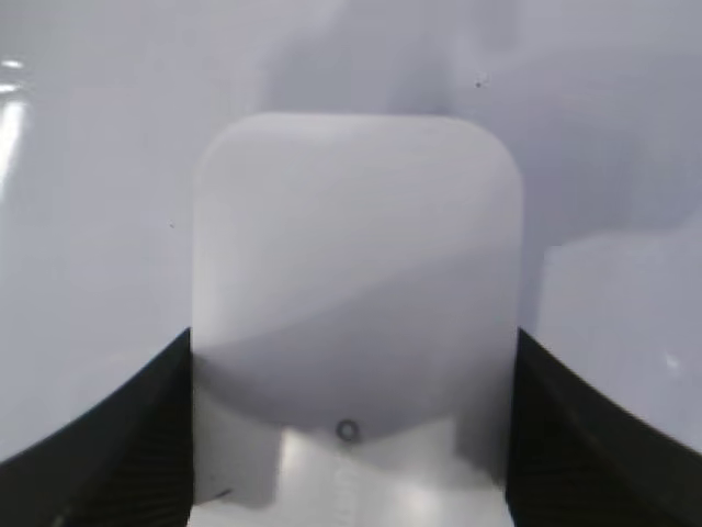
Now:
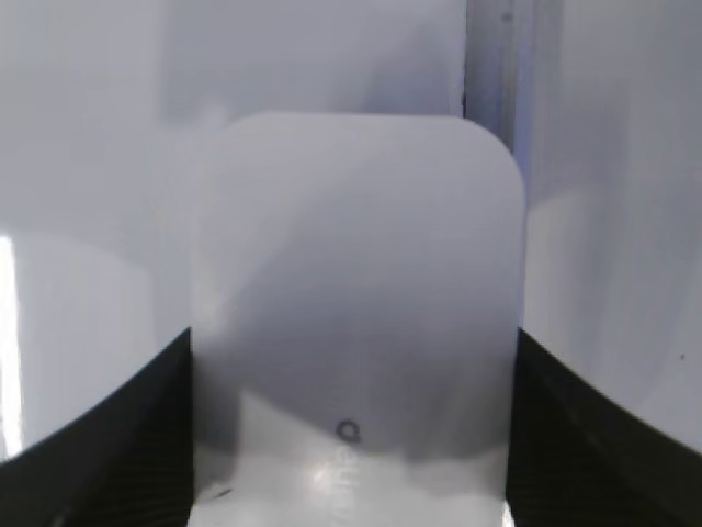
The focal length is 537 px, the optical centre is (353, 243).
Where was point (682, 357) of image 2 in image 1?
out of view
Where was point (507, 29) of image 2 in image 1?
out of view
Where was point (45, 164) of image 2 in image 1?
[543, 57]
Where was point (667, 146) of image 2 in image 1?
out of view
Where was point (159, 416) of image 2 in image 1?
on the gripper
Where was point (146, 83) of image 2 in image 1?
[667, 22]
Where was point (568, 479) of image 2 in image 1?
on the gripper
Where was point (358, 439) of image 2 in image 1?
moved
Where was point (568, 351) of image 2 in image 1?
out of view
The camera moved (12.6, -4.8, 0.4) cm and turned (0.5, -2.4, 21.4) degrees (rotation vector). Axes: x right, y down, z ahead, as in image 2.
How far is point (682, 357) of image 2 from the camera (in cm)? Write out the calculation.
In image 1: out of view, so can't triangulate
Estimated depth ≈ 16.4 cm
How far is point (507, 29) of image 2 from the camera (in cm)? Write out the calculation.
In image 1: out of view, so can't triangulate
Estimated depth ≈ 14.9 cm
